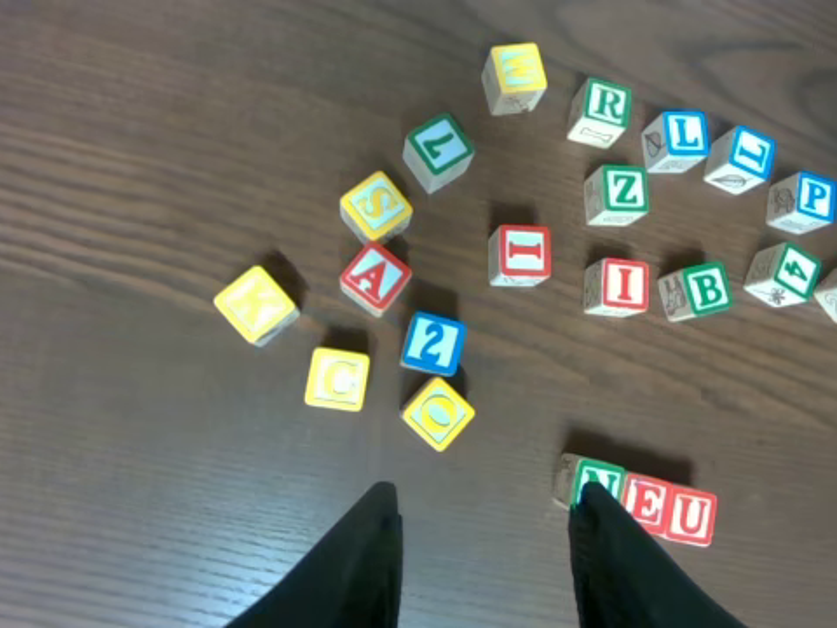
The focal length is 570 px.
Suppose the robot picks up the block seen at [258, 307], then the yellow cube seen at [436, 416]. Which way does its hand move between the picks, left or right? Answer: right
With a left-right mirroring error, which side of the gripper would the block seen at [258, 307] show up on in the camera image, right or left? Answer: right
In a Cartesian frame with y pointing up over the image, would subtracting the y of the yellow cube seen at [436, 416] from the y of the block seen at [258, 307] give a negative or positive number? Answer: positive
